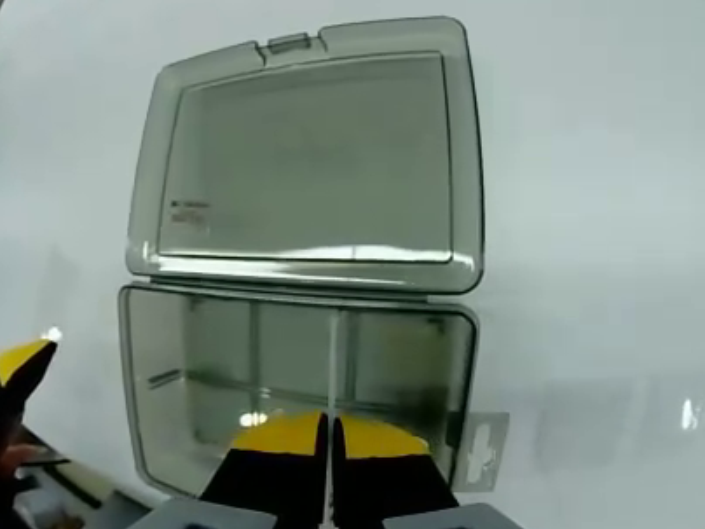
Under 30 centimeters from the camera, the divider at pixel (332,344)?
yes
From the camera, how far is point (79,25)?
approx. 24.2 centimeters
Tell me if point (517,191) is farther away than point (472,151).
yes
